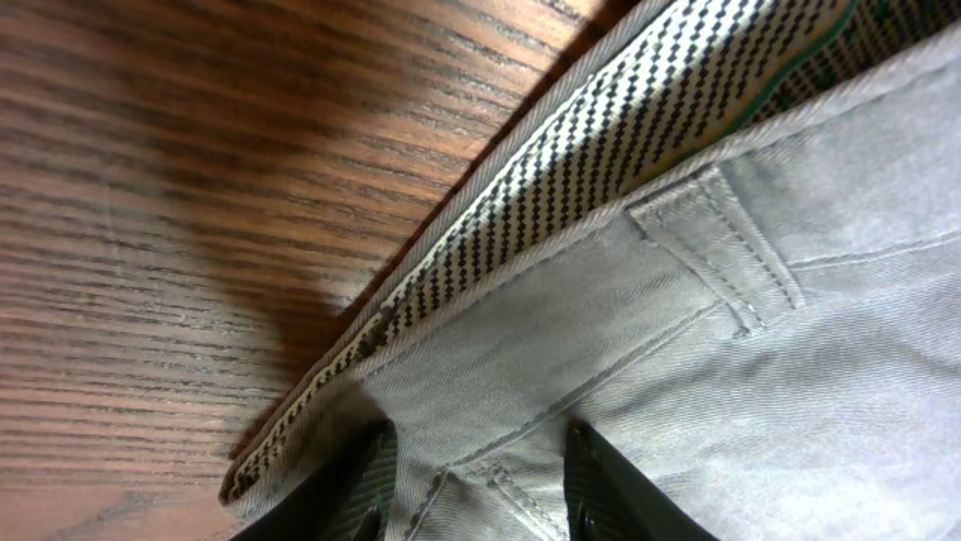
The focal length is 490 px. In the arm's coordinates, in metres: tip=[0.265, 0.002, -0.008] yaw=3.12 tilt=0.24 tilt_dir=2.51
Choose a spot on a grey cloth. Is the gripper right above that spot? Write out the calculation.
Grey cloth: pixel (729, 322)
Where the gripper would land: (473, 425)
Gap right in the picture ≈ 0.053 m
Gap up in the picture ≈ 0.019 m
Picture right, in the arm's axes = (cos(yaw), sin(yaw)) = (cos(3.12), sin(3.12)) = (-1.000, 0.022)
Picture up, in the arm's axes = (-sin(yaw), cos(yaw)) = (-0.022, -1.000)
Move = gap right * picture right + gap up * picture up = 0.053 * (-1.000, 0.022) + 0.019 * (-0.022, -1.000) = (-0.053, -0.018) m
Goal = tip + move = (0.265, 0.002) + (-0.053, -0.018) = (0.212, -0.016) m
Distance to move = sqrt((-0.053)^2 + (-0.018)^2) = 0.056 m
Lined up (within 0.02 m)? 0.056 >= 0.02, so no
